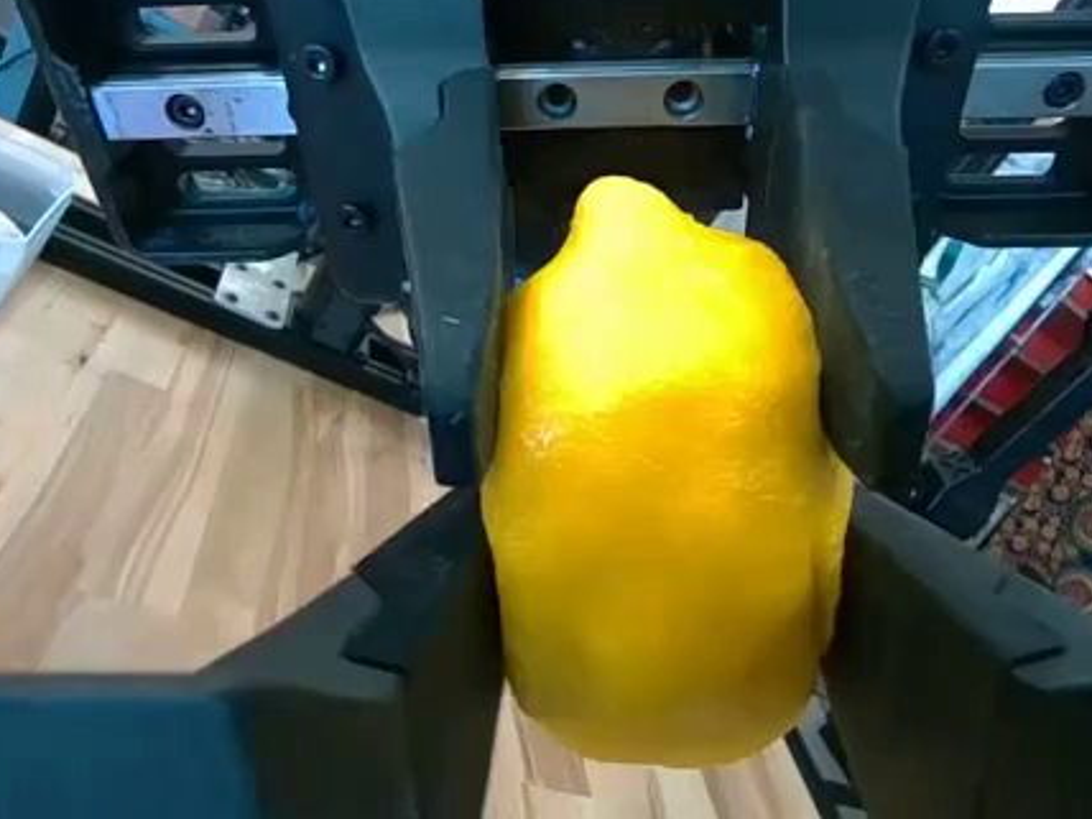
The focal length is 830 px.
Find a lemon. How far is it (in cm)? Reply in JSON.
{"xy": [669, 483], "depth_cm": 7.9}
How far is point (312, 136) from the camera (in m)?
0.123
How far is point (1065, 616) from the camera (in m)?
0.067
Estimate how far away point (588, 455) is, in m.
0.079
